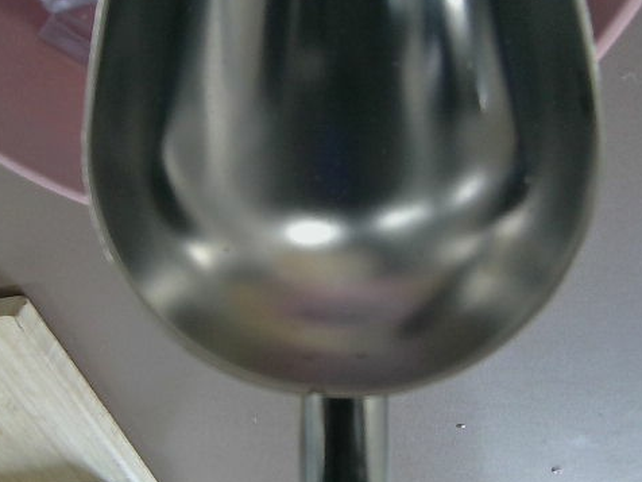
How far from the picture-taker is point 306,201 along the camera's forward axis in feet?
0.407

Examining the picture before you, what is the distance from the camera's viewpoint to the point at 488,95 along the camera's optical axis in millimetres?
119

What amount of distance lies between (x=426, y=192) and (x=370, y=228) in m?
0.013

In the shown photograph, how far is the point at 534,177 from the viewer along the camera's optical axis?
0.117 meters

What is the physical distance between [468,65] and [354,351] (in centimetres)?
5.9

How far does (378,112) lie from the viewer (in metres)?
0.123

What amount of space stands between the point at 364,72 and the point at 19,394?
0.332 metres

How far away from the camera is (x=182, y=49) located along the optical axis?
0.393 feet

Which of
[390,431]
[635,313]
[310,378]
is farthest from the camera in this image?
[390,431]

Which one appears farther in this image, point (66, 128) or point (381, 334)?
point (66, 128)

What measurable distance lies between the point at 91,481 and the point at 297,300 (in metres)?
0.372

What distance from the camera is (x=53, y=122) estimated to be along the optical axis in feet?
0.581

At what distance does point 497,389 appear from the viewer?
36.8 centimetres

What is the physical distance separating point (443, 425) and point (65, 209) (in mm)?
255

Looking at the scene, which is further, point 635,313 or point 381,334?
point 635,313

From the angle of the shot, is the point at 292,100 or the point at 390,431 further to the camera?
the point at 390,431

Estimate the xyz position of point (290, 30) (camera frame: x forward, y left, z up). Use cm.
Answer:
(12.2, 0.6, 4.2)

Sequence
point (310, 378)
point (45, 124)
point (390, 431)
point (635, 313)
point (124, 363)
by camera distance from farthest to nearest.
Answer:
point (390, 431) > point (124, 363) > point (635, 313) > point (45, 124) > point (310, 378)

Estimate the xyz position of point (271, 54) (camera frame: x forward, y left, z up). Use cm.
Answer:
(12.2, 1.0, 3.7)

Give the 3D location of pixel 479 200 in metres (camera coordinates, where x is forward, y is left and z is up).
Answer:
(0.120, -0.030, 0.008)

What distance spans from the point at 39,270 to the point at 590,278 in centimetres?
28.0

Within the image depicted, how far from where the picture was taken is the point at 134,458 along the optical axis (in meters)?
0.422

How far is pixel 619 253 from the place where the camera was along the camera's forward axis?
301 millimetres
